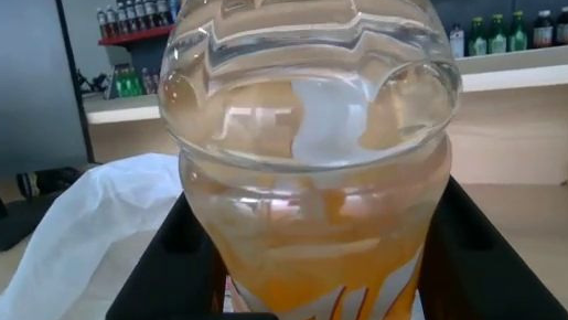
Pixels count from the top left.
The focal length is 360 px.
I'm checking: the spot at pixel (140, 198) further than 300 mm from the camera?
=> yep
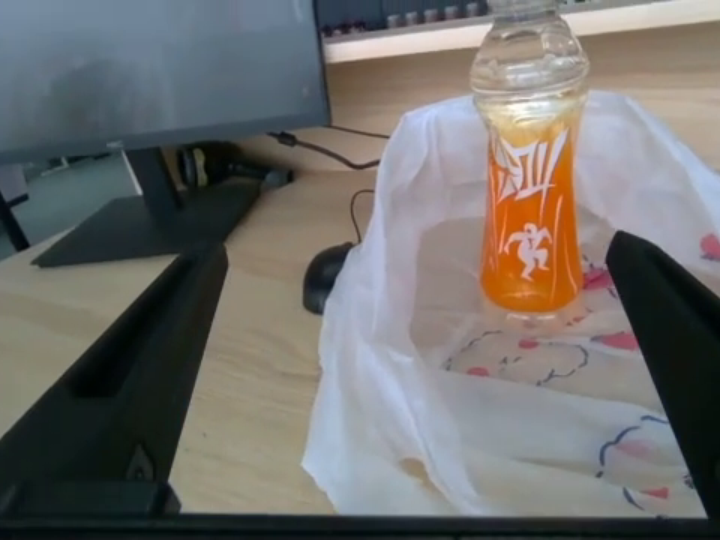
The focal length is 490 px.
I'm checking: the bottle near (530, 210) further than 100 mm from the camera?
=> yep
